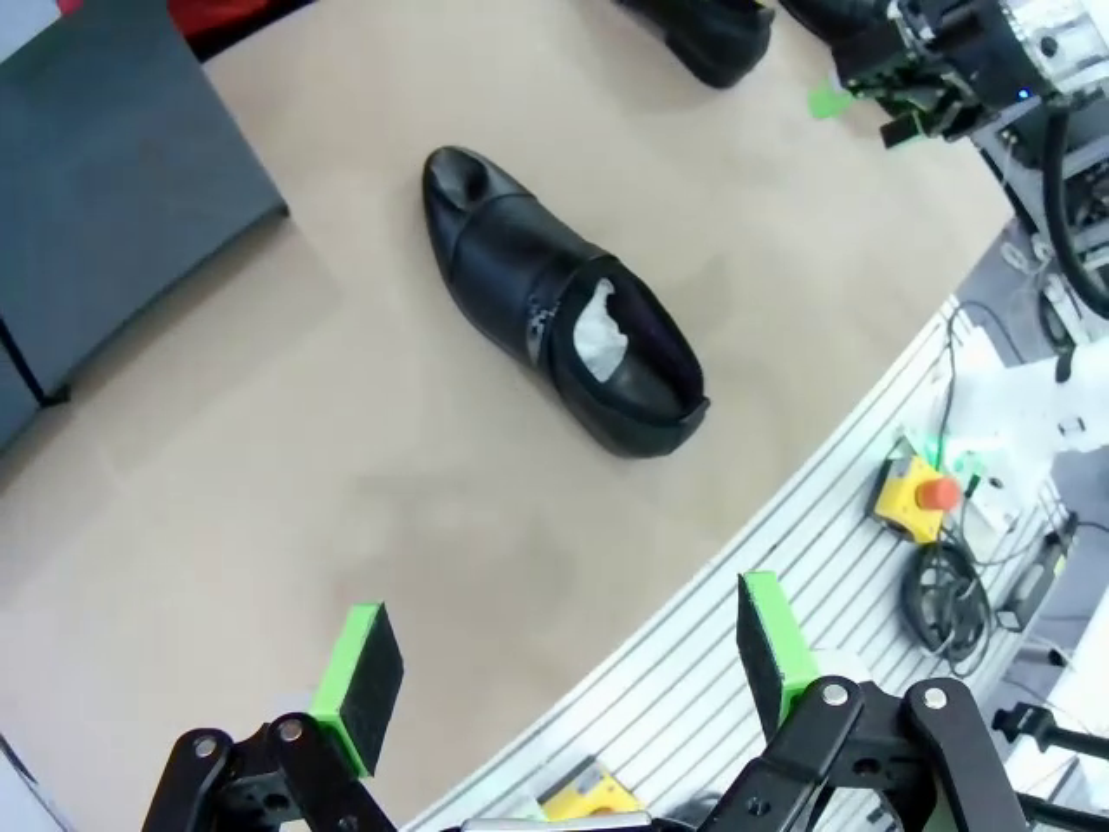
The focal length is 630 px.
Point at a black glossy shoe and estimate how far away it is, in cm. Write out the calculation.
Pixel: (522, 276)
Opposite edges: (508, 352), (602, 250)
Size in pixels = √((602 - 508)² + (352 - 250)²) = 139 px
True size ≈ 9.3 cm
Depth = focal length · true size / size in pixels = 630 · 9.3 / 139 = 42.2 cm
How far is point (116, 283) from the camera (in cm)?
33.4
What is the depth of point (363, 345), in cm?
43.3
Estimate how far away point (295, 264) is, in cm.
42.8
